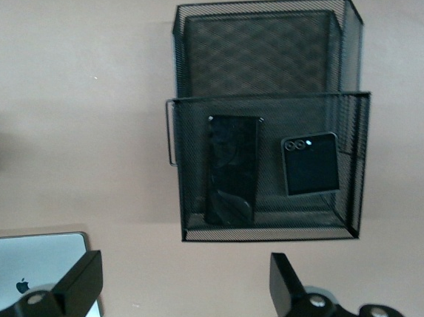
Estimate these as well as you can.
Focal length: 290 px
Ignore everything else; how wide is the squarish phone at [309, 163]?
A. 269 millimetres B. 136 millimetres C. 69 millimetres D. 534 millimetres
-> C
